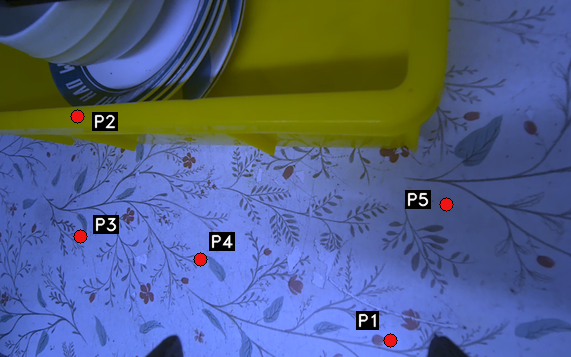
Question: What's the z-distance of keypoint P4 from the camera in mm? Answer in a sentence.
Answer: The distance from the camera to keypoint P4 is 245 mm.

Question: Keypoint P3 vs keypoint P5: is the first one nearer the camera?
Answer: no

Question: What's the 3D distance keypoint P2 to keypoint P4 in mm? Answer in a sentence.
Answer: The straight-line distance between keypoint P2 and keypoint P4 is 130 mm.

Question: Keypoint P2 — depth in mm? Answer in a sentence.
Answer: Keypoint P2 sits 174 mm from the camera.

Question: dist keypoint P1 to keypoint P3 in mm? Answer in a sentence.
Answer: A string stretched from keypoint P1 to keypoint P3 would measure 327 mm.

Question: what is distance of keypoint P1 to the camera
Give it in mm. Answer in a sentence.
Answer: Along the camera's viewing axis, keypoint P1 is 170 mm out.

